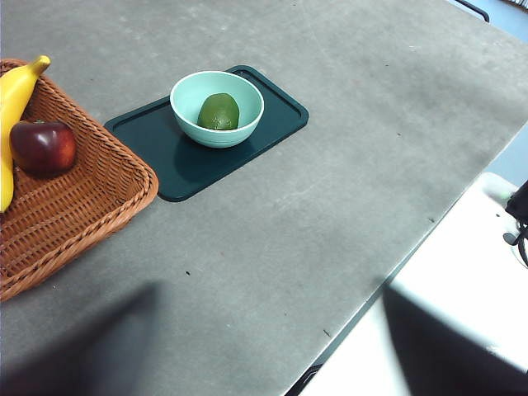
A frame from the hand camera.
### Determine the left-right offset of the avocado from the fingertips.
(1) 6.9 centimetres to the left (2) 6.9 centimetres to the right
1

### wrist cam: the avocado above or below the jaws' center line, how far
Answer in centimeters.
0.4 centimetres up

### Forward distance along the tool axis, fingertips to the avocado?
(1) 40.6 centimetres (2) 61.7 centimetres
1

